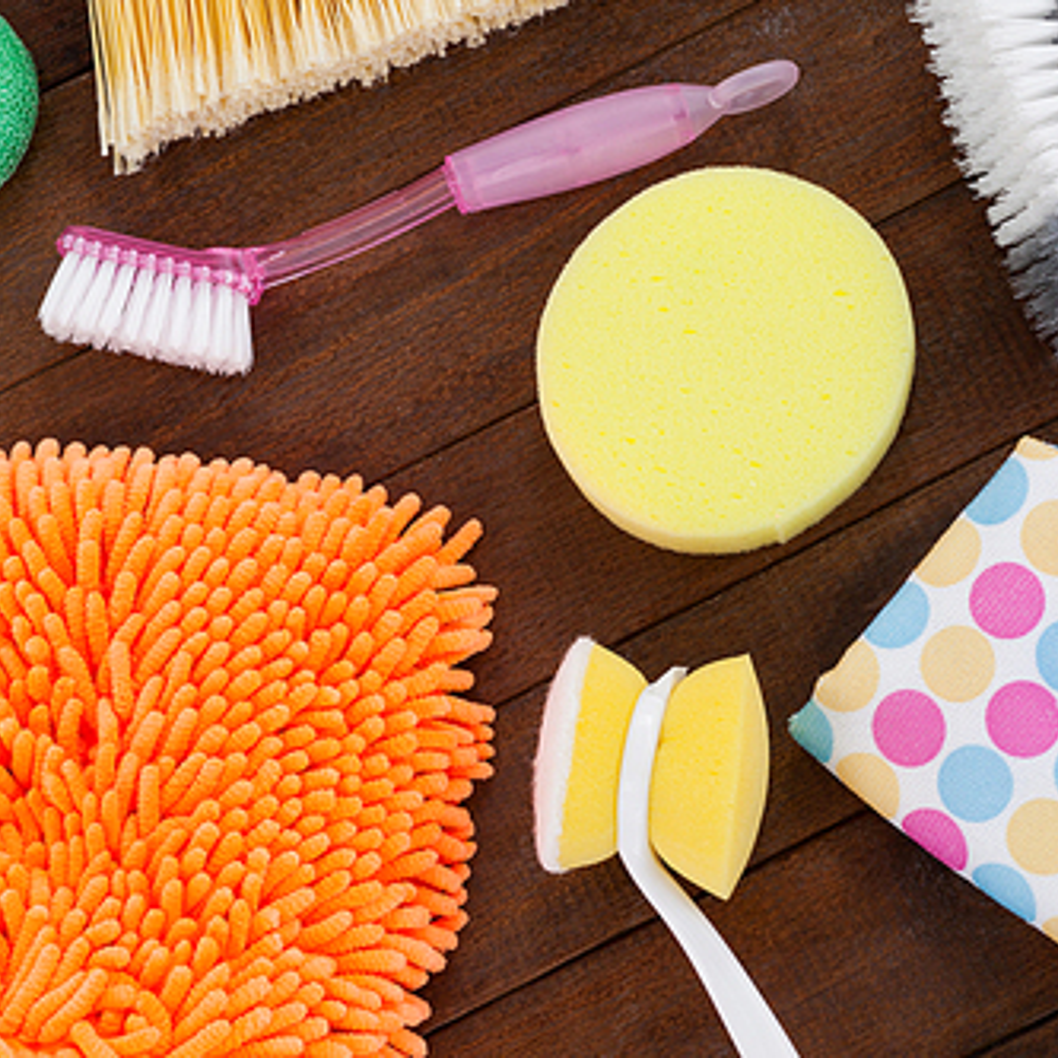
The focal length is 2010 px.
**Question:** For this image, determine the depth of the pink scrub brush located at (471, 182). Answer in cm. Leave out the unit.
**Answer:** 62.6

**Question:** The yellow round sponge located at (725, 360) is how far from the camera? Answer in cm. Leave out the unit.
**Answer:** 60.6

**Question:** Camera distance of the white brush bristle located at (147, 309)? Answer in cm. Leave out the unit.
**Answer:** 63.1

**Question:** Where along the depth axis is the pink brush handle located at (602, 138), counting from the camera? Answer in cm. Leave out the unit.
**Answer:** 62.2

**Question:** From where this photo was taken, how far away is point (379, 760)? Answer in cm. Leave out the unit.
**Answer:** 60.1

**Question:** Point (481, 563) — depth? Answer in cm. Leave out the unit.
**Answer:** 63.5

